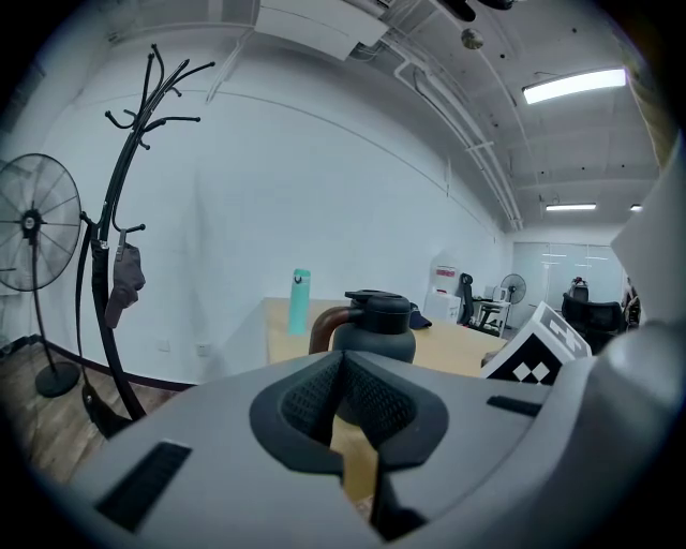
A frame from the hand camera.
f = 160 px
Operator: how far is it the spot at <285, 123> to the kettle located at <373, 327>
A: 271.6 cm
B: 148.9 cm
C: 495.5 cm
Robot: B: 148.9 cm
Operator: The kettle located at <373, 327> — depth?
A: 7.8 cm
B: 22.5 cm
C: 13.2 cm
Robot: B: 22.5 cm
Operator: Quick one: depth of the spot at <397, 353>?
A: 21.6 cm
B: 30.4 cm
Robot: A: 21.6 cm
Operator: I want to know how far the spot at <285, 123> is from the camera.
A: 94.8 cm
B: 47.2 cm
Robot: A: 94.8 cm
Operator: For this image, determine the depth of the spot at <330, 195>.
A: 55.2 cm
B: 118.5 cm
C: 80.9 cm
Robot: B: 118.5 cm
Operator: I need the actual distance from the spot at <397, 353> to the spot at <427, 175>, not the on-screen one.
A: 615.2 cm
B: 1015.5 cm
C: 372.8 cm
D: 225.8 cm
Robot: D: 225.8 cm
